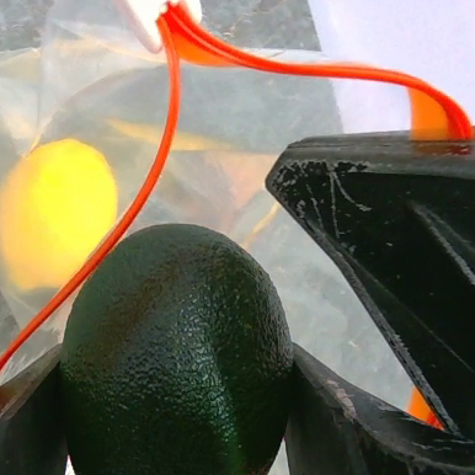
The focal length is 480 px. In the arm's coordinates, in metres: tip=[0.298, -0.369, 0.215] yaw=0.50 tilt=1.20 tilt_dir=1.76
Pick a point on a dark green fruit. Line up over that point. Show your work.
Dark green fruit: at (175, 366)
Going straight down, the gripper lands at: (177, 354)
Offset right in the image ≈ -0.027 m
Offset up in the image ≈ -0.006 m
Image right, in the arm's axes = (cos(yaw), sin(yaw)) = (cos(0.50), sin(0.50)) = (0.878, 0.479)
Image up, in the arm's axes = (-sin(yaw), cos(yaw)) = (-0.479, 0.878)
Move = offset right × image right + offset up × image up = -0.027 × (0.878, 0.479) + (-0.006) × (-0.479, 0.878) = (-0.021, -0.018) m
New position = tip + move = (0.298, -0.369) + (-0.021, -0.018) = (0.277, -0.387) m
Distance to move = √((-0.021)² + (-0.018)²) = 0.028 m
Lined up before the move (within 0.02 m)? 0.028 ≥ 0.02, so no
